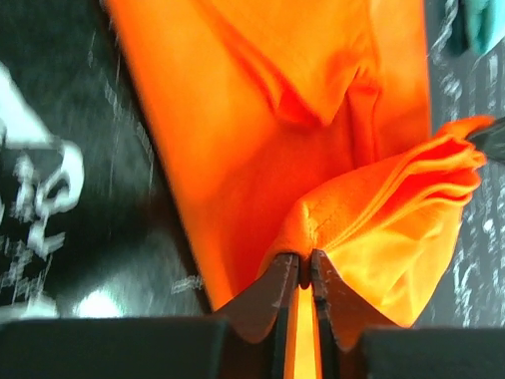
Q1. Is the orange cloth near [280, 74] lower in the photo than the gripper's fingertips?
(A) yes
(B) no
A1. B

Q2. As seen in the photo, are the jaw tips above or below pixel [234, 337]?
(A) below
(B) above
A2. B

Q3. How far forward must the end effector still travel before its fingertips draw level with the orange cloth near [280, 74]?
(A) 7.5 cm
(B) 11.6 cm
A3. A

